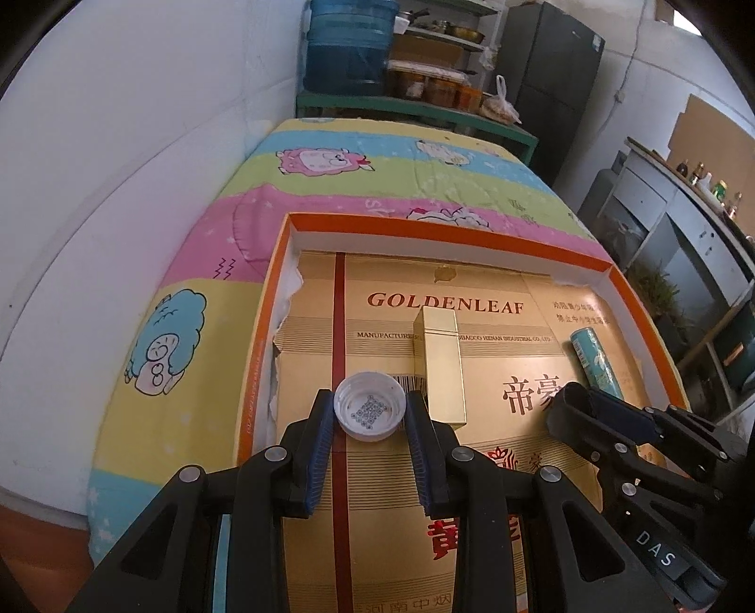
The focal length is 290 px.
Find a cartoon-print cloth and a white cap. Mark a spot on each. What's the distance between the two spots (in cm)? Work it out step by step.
Cartoon-print cloth: at (174, 403), depth ≈ 11.9 cm
White cap: at (368, 401), depth ≈ 12.6 cm
Offset in the image plane ≈ 9.9 cm
Depth offset = 12.6 - 11.9 = 0.7 cm
Distance = sqrt(offset in the image plane^2 + depth offset^2) = sqrt(9.9^2 + 0.7^2) = 9.9 cm
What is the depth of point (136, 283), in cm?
14.5
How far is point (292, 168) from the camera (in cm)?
29.3
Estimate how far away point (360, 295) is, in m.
0.18
